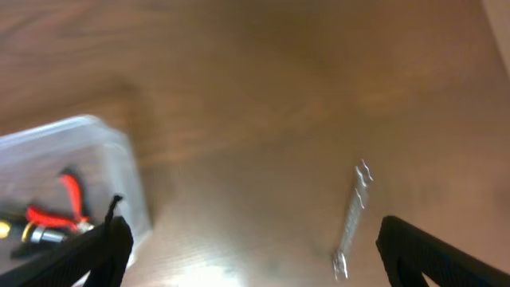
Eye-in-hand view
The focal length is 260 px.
Question: Lateral offset, tool tip to the silver wrench at pixel (358, 202)? Report lengths in mm. No need to be exact.
Answer: right 166

Question: how far r the fingers from the pliers at pixel (46, 219)
Report lengths in mm. No need to be exact.
Answer: 420

